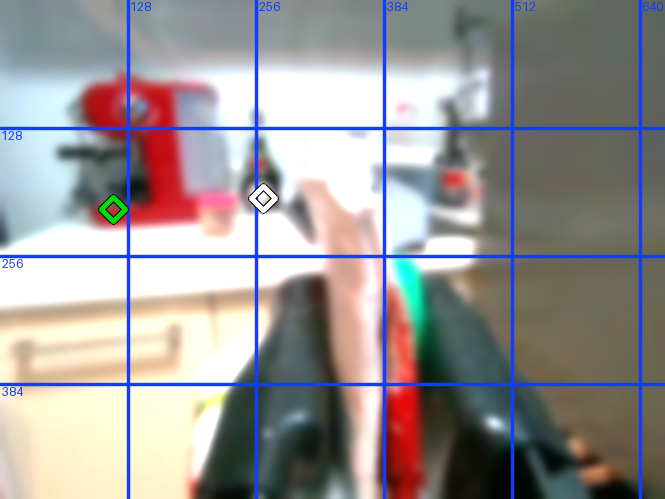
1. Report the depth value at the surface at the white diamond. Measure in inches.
about 39.2 in
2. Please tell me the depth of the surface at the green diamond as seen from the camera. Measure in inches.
about 32.8 in
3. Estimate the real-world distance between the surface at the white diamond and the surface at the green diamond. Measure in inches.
about 12.5 in
